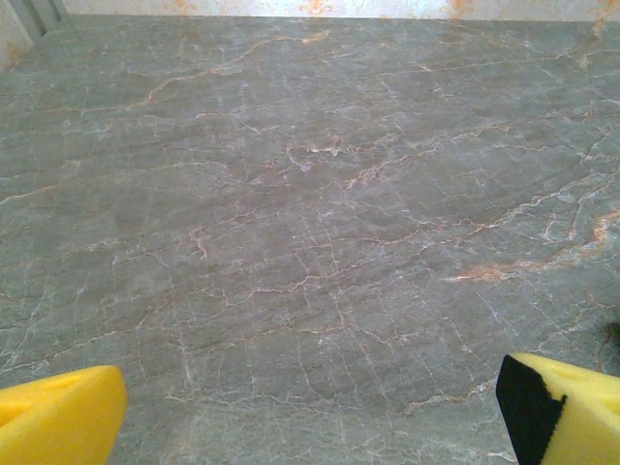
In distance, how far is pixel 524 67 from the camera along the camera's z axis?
0.325 metres

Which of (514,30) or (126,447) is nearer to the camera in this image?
(126,447)

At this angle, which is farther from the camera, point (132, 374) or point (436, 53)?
point (436, 53)

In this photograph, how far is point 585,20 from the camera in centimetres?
37.7

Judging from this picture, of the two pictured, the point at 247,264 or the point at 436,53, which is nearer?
the point at 247,264

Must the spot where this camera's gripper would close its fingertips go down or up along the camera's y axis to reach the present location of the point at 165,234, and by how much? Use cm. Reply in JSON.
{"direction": "up", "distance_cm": 3.4}

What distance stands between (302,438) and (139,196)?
0.561ft

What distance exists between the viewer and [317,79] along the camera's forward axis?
0.320 meters

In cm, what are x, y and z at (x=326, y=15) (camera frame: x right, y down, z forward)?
(2.3, -22.8, 39.8)

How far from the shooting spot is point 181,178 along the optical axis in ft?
0.811

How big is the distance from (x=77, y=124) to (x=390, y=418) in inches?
11.56

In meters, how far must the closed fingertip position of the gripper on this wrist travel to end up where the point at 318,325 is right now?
0.087

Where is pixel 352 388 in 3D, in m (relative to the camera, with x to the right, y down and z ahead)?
(0.020, 0.066, 0.162)

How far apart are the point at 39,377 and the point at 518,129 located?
0.322 meters

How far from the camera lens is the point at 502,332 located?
0.176 metres

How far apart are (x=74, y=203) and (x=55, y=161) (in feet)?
0.166

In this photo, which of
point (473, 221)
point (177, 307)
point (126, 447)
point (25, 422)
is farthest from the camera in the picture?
point (473, 221)

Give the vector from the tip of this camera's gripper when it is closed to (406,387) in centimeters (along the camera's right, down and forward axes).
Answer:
(4.2, 3.1, 6.8)

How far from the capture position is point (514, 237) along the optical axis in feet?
0.690

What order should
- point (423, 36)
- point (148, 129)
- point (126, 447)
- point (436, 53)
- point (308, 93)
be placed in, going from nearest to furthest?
point (126, 447), point (148, 129), point (308, 93), point (436, 53), point (423, 36)

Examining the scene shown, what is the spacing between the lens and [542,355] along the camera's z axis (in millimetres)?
168

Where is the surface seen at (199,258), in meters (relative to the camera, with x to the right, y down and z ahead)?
(-0.058, 0.013, 0.207)

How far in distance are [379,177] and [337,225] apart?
0.048 m

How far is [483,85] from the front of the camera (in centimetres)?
30.8

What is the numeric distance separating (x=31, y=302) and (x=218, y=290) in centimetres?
9.5

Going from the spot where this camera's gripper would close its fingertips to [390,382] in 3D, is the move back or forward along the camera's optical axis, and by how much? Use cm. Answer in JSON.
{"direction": "forward", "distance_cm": 7.0}

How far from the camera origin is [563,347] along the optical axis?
171mm
